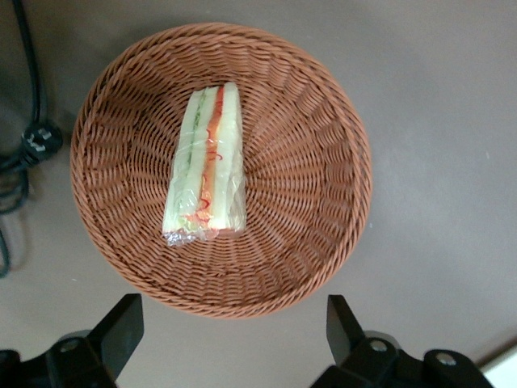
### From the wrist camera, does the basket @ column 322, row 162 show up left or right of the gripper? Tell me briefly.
Right, that's it.

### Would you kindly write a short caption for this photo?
A wrapped sandwich in a round woven basket, seen from above a gripper.

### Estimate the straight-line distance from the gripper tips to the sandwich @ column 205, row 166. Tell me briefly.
Something like 122 millimeters.

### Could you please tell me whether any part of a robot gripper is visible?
Yes, two black gripper fingers are visible along the bottom edge.

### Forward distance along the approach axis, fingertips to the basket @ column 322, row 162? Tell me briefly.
About 179 millimeters.

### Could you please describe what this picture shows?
A wrapped sandwich lies in a round, brown woven basket on a grey surface, with a black cable at the left and two black gripper fingers at the bottom.

